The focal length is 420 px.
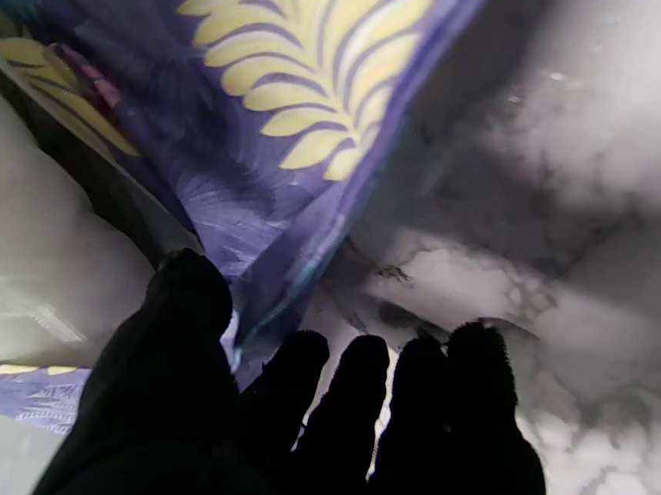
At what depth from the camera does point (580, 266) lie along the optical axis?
0.352ft

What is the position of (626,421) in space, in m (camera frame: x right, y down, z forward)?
(0.086, 0.051, 0.128)

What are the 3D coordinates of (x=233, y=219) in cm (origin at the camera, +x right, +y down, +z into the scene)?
(-3.2, -0.9, 13.5)

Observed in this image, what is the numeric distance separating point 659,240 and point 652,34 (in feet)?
0.136

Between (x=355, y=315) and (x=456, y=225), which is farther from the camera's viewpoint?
(x=355, y=315)

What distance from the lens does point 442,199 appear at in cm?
11.8

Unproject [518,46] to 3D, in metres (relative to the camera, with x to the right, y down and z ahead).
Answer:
(0.036, -0.039, 0.087)

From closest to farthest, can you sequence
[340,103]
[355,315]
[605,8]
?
[605,8]
[340,103]
[355,315]

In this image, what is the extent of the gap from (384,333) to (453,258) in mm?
55

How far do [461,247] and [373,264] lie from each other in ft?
0.115

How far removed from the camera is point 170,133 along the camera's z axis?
0.432ft

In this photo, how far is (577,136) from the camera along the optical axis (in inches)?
3.57

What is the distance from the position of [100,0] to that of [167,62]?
0.098 feet

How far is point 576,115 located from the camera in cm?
8.9

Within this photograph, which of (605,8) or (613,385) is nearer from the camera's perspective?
(605,8)

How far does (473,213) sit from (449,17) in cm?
4.7

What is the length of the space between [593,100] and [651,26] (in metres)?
0.014

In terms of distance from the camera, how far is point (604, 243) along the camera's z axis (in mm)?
101

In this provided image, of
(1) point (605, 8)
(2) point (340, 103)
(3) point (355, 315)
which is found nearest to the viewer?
(1) point (605, 8)

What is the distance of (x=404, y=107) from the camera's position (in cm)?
10.7

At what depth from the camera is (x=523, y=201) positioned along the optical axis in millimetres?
105

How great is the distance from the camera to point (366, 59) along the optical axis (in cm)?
10.3

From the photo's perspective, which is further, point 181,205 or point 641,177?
point 181,205
